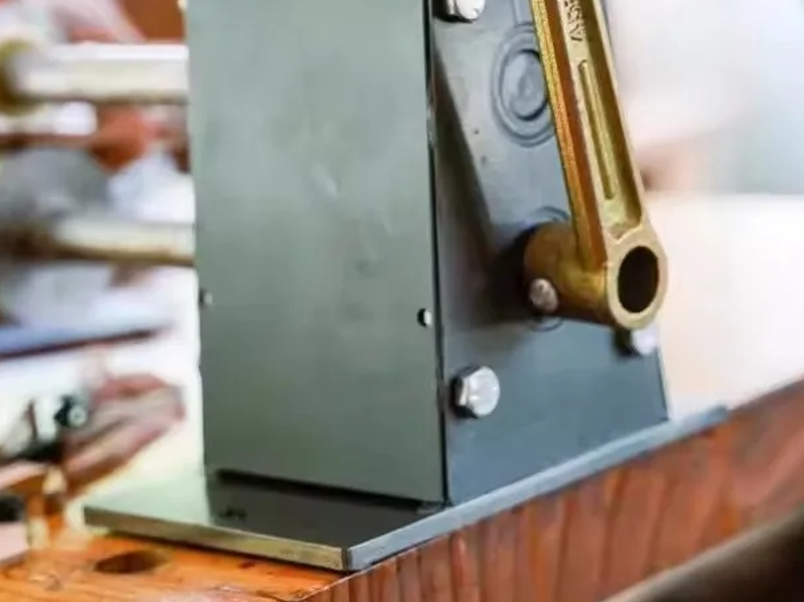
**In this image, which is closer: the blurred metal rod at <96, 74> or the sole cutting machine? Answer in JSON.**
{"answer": "sole cutting machine"}

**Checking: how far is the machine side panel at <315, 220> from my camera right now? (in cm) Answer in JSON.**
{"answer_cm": 77.4}

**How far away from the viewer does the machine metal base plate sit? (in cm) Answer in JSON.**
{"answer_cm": 74.3}

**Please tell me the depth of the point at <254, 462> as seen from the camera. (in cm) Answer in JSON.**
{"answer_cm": 78.8}

